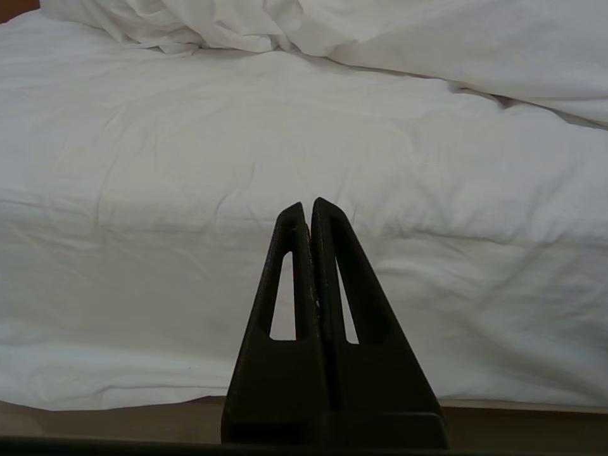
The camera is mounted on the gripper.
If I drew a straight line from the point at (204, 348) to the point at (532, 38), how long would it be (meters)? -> 0.500
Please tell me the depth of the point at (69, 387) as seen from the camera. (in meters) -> 0.435
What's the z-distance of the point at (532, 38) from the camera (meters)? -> 0.479
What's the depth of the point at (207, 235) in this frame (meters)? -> 0.363
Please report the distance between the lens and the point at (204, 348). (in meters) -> 0.448
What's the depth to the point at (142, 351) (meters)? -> 0.455
